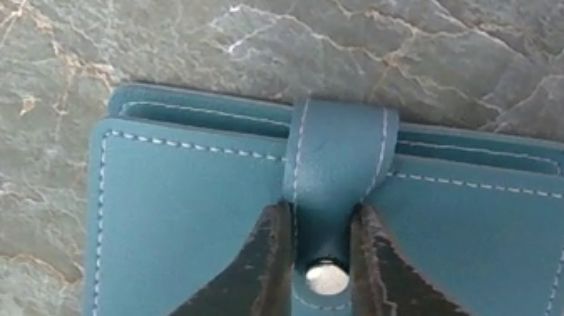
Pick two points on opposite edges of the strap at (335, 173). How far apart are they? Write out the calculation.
True span ~ 3.8 cm
Edges: (311, 292), (349, 105)
Apparent span = sqrt((349 - 311)**2 + (292 - 105)**2) = 191 px
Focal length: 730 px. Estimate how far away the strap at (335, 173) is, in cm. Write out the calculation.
Depth = focal length * true span / apparent span = 730 * 3.8 / 191 = 14.5 cm
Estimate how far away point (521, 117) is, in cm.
16.1
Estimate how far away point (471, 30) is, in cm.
15.4
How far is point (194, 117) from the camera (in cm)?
15.5
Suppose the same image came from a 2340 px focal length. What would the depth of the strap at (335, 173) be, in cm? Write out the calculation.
Depth = focal length * true span / apparent span = 2340 * 3.8 / 191 = 46.6 cm
